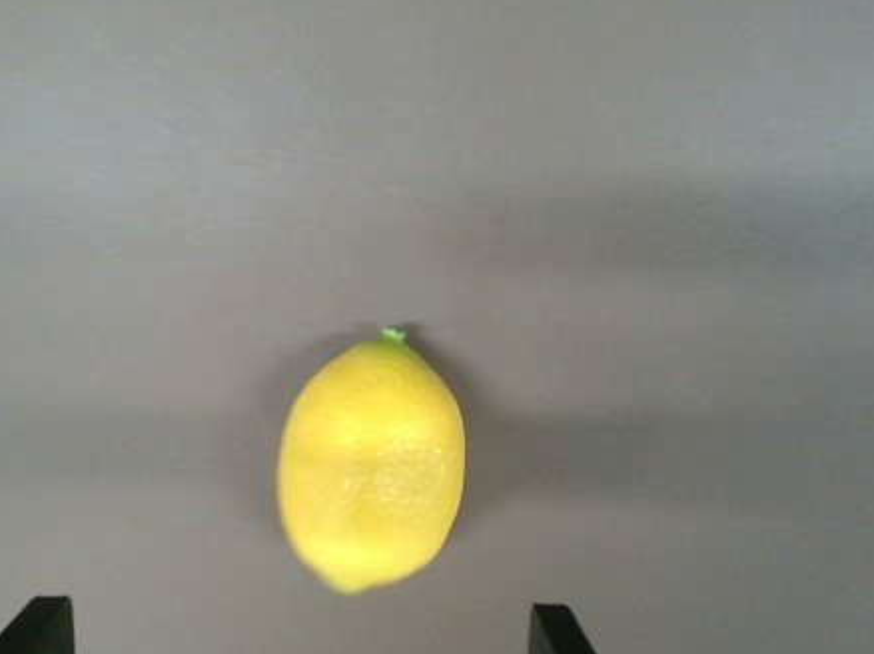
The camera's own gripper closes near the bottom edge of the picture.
Operator: how far in front of the tool tip is the lemon at 374,431, along the approach
Give it in inches. Roughly is fine. Number only.
Robot: 3
Operator: Is the pointing axis of your fingers within 1 in of the lemon at 374,431? Yes or no?
Robot: No.
